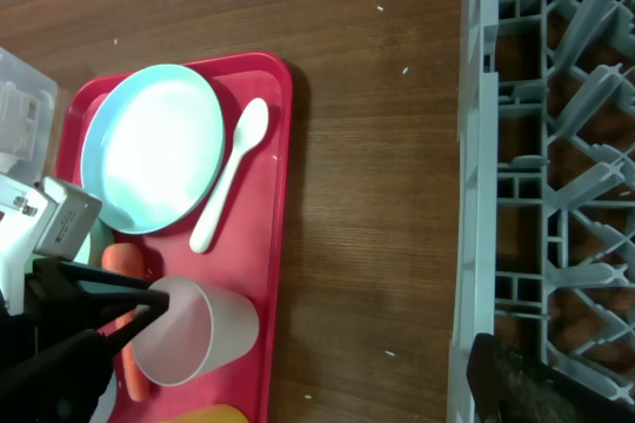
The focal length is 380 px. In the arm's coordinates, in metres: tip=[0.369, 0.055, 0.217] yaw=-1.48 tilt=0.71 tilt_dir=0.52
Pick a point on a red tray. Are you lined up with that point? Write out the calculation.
Red tray: pixel (248, 75)
Spot straight below the gripper: (382, 310)
Error right in the image ~ -0.124 m
Error up in the image ~ 0.230 m
Image right, in the arm's axes = (cos(yaw), sin(yaw)) = (cos(-1.48), sin(-1.48)) = (0.091, -0.996)
Image up, in the arm's axes = (-sin(yaw), cos(yaw)) = (0.996, 0.091)
Move = error right * image right + error up * image up = -0.124 * (0.091, -0.996) + 0.230 * (0.996, 0.091) = (0.218, 0.144) m
Target = tip + move = (0.369, 0.055) + (0.218, 0.144) = (0.587, 0.199) m
Length of the move = sqrt(0.218**2 + 0.144**2) = 0.261 m
Lined up (within 0.02 m)? 0.261 >= 0.02, so no
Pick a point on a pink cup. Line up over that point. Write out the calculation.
Pink cup: pixel (196, 333)
Spot straight below the gripper: (382, 310)
Error right in the image ~ -0.135 m
Error up in the image ~ -0.019 m
Image right, in the arm's axes = (cos(yaw), sin(yaw)) = (cos(-1.48), sin(-1.48)) = (0.091, -0.996)
Image up, in the arm's axes = (-sin(yaw), cos(yaw)) = (0.996, 0.091)
Move = error right * image right + error up * image up = -0.135 * (0.091, -0.996) + (-0.019) * (0.996, 0.091) = (-0.031, 0.133) m
Target = tip + move = (0.369, 0.055) + (-0.031, 0.133) = (0.338, 0.188) m
Length of the move = sqrt((-0.031)**2 + 0.133**2) = 0.137 m
Lined up to begin with (within 0.02 m)? 0.137 >= 0.02, so no
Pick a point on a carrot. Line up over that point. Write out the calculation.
Carrot: pixel (122, 257)
Spot straight below the gripper: (382, 310)
Error right in the image ~ -0.236 m
Error up in the image ~ 0.044 m
Image right, in the arm's axes = (cos(yaw), sin(yaw)) = (cos(-1.48), sin(-1.48)) = (0.091, -0.996)
Image up, in the arm's axes = (-sin(yaw), cos(yaw)) = (0.996, 0.091)
Move = error right * image right + error up * image up = -0.236 * (0.091, -0.996) + 0.044 * (0.996, 0.091) = (0.022, 0.239) m
Target = tip + move = (0.369, 0.055) + (0.022, 0.239) = (0.391, 0.294) m
Length of the move = sqrt(0.022**2 + 0.239**2) = 0.240 m
Lined up to begin with (within 0.02 m)? 0.240 >= 0.02, so no
